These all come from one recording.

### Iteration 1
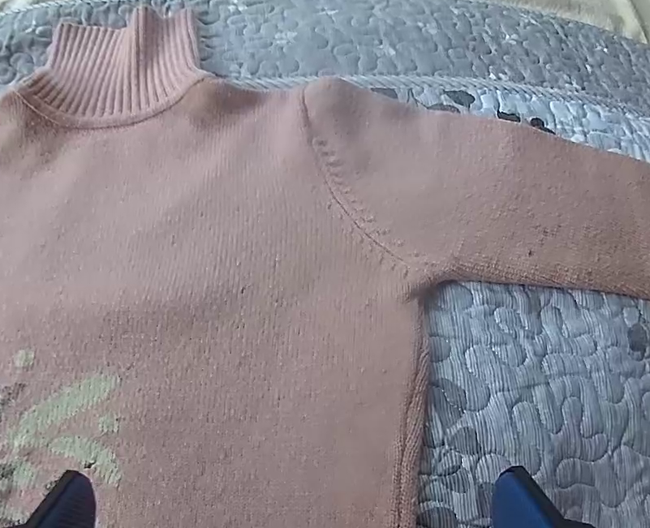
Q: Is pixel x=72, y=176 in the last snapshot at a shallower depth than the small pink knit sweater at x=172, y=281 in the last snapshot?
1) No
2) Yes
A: 1

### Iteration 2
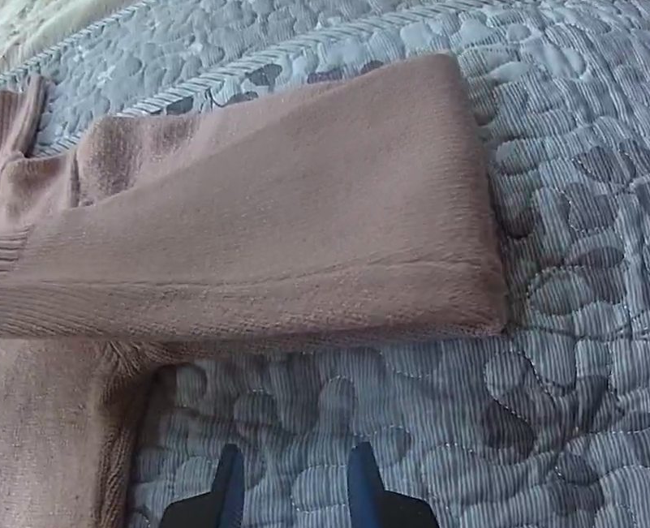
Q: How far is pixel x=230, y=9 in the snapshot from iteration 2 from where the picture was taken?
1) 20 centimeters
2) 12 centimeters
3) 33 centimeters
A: 3

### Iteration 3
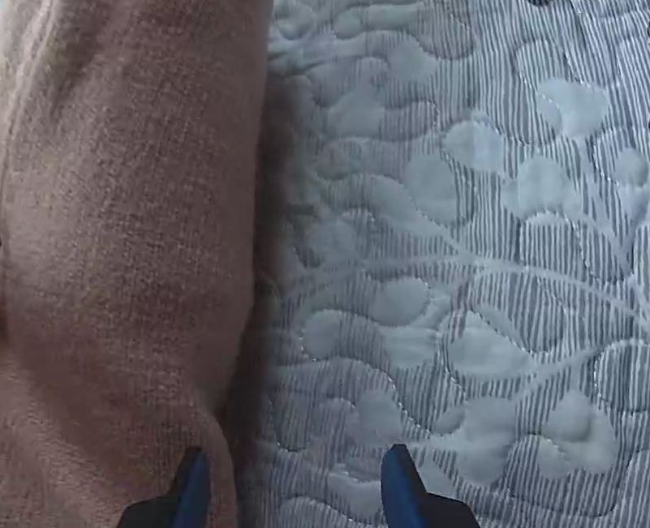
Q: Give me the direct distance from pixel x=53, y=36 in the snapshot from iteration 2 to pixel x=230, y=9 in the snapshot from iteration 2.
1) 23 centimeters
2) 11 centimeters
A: 1
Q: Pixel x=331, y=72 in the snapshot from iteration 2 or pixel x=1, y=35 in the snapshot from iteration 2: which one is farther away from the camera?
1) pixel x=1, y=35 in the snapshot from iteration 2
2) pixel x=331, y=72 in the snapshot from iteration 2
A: 1
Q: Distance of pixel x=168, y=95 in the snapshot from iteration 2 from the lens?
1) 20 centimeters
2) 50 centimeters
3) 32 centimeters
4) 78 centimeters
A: 3
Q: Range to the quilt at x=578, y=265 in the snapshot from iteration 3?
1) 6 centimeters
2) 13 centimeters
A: 2
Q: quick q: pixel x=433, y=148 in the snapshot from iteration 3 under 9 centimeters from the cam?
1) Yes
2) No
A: 2
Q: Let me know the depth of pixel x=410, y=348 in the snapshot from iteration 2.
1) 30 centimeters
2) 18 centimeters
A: 2
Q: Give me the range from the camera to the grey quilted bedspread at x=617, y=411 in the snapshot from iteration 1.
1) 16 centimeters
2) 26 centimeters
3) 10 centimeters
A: 2
